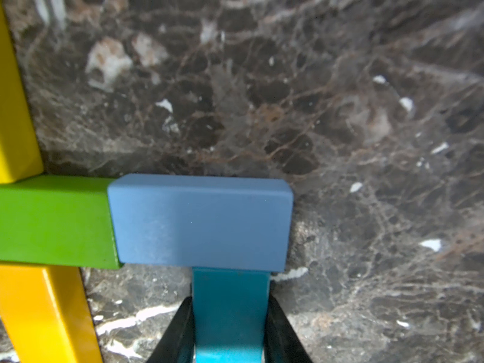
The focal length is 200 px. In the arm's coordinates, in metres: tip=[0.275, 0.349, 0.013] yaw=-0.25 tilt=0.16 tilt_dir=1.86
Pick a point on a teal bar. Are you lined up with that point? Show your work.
Teal bar: at (230, 315)
Where the gripper would land: (228, 301)
Gap right in the picture ≈ 0.002 m
Gap up in the picture ≈ 0.009 m (measured parallel to the ground, though from here the point appears below the landing spot)
Picture right, in the arm's axes = (cos(yaw), sin(yaw)) = (cos(-0.25), sin(-0.25)) = (0.969, -0.247)
Picture up, in the arm's axes = (-sin(yaw), cos(yaw)) = (0.247, 0.969)
Move = gap right · picture right + gap up · picture up = 0.002 · (0.969, -0.247) + 0.009 · (0.247, 0.969) = (0.004, 0.008) m
Target = tip + move = (0.275, 0.349) + (0.004, 0.008) = (0.279, 0.357) m
Length of the move = √(0.004² + 0.008²) = 0.009 m
Lined up (within 0.02 m)? 0.009 < 0.02, so yes
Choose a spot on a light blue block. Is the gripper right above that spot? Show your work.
Light blue block: at (200, 223)
Where the gripper would land: (228, 301)
Gap right in the picture ≈ -0.009 m
Gap up in the picture ≈ 0.046 m
Picture right, in the arm's axes = (cos(yaw), sin(yaw)) = (cos(-0.25), sin(-0.25)) = (0.969, -0.247)
Picture up, in the arm's axes = (-sin(yaw), cos(yaw)) = (0.247, 0.969)
Move = gap right · picture right + gap up · picture up = -0.009 · (0.969, -0.247) + 0.046 · (0.247, 0.969) = (0.003, 0.047) m
Target = tip + move = (0.275, 0.349) + (0.003, 0.047) = (0.278, 0.396) m
Length of the move = √(0.003² + 0.047²) = 0.047 m
Lined up (within 0.02 m)? 0.047 ≥ 0.02, so no
